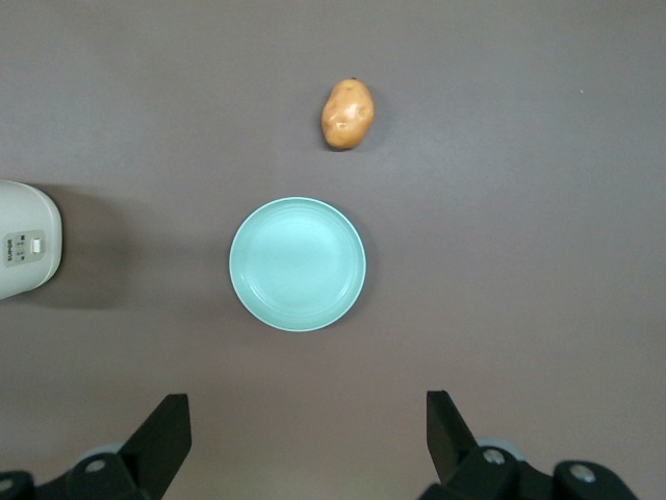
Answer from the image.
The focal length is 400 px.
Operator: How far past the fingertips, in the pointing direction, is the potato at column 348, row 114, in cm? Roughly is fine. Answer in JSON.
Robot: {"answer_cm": 40}
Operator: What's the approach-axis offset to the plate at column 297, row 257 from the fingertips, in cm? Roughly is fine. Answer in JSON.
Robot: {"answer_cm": 44}
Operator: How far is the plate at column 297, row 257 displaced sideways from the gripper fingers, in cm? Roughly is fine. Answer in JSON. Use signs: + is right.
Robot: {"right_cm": -5}
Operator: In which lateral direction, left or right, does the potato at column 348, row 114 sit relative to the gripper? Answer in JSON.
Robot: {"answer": "right"}
